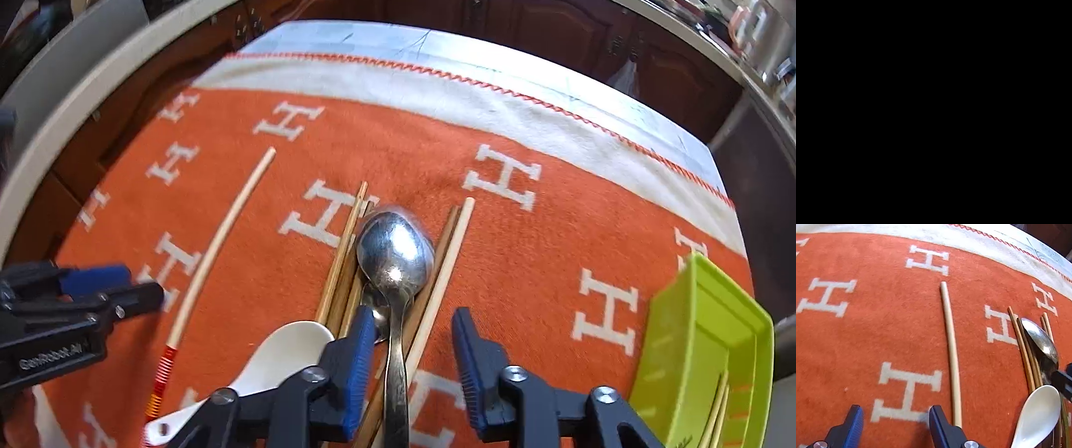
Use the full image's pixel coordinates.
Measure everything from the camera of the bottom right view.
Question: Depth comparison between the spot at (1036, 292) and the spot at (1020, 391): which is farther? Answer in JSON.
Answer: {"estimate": "spot at (1036, 292)"}

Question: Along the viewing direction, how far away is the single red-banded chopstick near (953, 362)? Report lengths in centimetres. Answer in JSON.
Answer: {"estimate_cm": 15.0}

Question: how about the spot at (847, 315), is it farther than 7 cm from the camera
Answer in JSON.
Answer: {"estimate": true}

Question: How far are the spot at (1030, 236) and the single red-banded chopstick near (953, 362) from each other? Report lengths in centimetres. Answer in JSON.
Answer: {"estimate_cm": 41.4}

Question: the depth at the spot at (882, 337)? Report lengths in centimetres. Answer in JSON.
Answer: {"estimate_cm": 14.6}

